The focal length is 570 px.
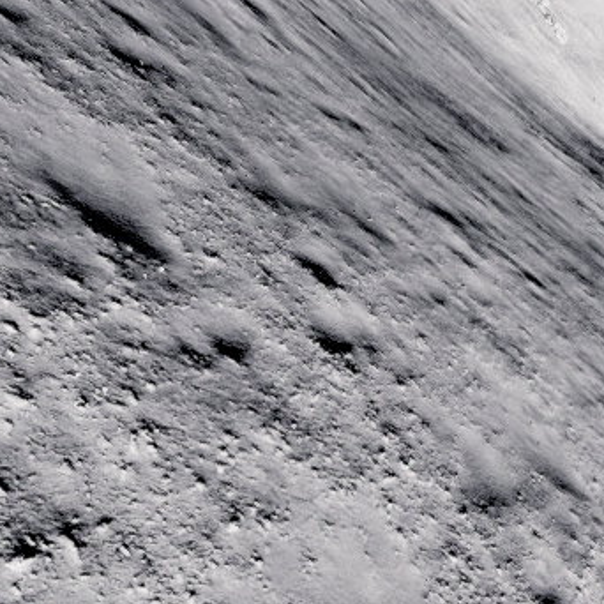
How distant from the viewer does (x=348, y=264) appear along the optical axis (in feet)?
22.8

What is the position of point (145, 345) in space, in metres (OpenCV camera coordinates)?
(-1.14, 0.33, 4.08)

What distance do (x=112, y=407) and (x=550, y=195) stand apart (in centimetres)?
1784

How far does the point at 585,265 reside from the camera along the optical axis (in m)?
14.9

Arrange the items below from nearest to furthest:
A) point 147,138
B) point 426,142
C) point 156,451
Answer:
point 156,451 → point 147,138 → point 426,142

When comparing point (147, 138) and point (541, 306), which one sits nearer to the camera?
point (147, 138)

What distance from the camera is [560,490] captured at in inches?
259

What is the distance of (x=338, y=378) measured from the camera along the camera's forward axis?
5289 mm

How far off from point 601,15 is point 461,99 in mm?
54392

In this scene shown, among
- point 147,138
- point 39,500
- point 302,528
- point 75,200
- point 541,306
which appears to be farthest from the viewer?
point 541,306

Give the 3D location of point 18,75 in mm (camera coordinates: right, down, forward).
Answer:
(-2520, -1948, 5375)

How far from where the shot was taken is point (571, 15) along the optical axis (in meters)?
58.9

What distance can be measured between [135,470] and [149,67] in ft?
17.7

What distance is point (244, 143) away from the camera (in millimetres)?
7385

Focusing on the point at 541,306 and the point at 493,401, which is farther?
the point at 541,306

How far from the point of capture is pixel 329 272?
21.4 feet

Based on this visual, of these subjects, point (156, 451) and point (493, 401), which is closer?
point (156, 451)

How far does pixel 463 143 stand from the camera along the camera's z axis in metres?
15.7

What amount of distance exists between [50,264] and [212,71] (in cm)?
513

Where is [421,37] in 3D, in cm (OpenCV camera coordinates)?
(437, -950, 2340)

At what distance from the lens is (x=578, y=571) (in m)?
5.71

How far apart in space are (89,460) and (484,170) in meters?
13.9

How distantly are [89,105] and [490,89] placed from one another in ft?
79.8
